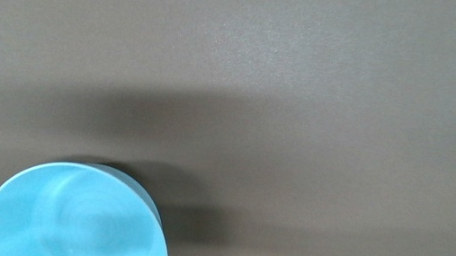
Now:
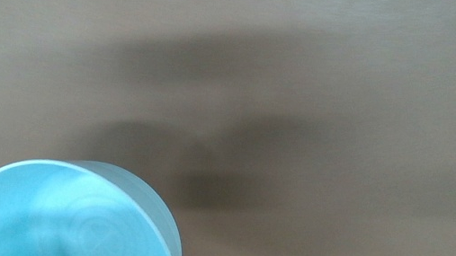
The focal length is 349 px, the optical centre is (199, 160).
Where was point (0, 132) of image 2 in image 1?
out of view
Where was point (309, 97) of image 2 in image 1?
[64, 87]
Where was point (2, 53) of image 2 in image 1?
out of view
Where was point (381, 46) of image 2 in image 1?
[127, 46]
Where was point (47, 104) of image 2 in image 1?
out of view
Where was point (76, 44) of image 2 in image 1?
out of view
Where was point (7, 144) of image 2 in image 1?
out of view
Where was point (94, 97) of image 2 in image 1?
out of view
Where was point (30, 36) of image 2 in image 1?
out of view
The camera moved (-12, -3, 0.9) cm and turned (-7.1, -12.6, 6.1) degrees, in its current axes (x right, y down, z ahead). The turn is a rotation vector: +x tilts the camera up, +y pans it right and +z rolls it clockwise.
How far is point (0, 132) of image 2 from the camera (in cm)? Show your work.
Same point in image 1: out of view, so can't triangulate
Depth ≈ 31.0 cm
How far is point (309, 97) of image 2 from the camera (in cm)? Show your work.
Same point in image 1: (64, 87)
Lens distortion: small
With the camera's turn undone = (64, 87) rotated by (7.1, 12.6, -6.1) degrees = (135, 57)
Disparity in x = 135 - 309 = -174 px
Pixels from centre = 135 - 199 = -64 px
Depth = (focal length * move right - pixels from centre * move ahead) / disparity = (349 * (-12) - (-64) * 0.9) / (-174) = (-4188 - (-57.6)) / (-174) = -4130.4 / (-174) = 23.7 cm
